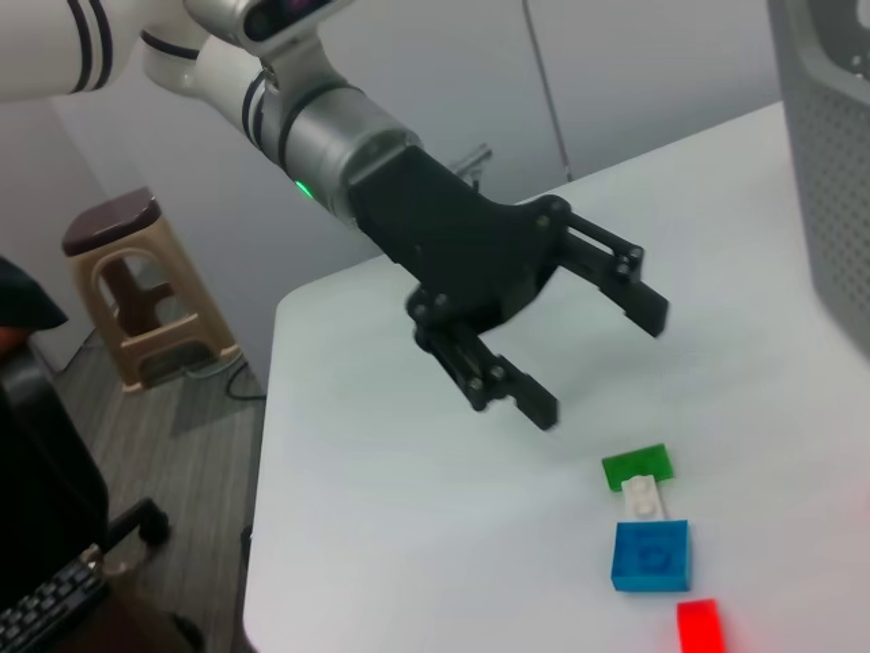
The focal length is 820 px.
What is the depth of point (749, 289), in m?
0.51
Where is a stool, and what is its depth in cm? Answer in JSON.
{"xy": [152, 353], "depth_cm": 224.5}
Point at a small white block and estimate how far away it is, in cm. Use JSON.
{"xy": [645, 506], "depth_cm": 39.4}
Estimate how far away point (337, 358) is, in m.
0.62
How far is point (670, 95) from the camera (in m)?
0.77
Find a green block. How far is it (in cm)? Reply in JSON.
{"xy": [650, 461], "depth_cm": 41.2}
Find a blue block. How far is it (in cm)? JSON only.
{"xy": [654, 550], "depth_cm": 36.2}
